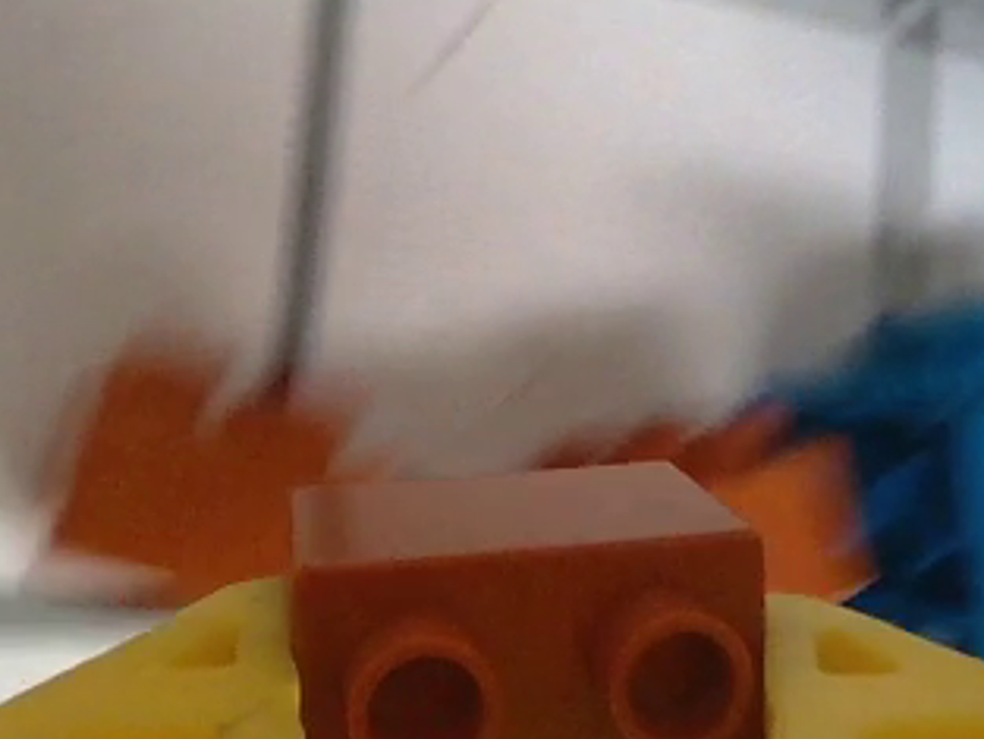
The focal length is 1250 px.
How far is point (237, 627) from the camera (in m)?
0.077
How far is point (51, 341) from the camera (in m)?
0.152
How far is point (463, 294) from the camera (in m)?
0.173
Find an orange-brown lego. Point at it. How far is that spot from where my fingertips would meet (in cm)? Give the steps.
Where the fingertips would meet: at (490, 664), depth ≈ 9.4 cm
Orange-brown lego: at (529, 652), depth ≈ 6.8 cm
Ahead = object depth − fingertip depth = 6.8 − 9.4 = -2.6 cm
Right of the fingertips ≈ 0.2 cm
Down from the fingertips ≈ -1.0 cm
Straight-line distance = √(ahead² + right² + down²) = √((-2.6)² + 0.2² + (-1.0)²) = 2.8 cm
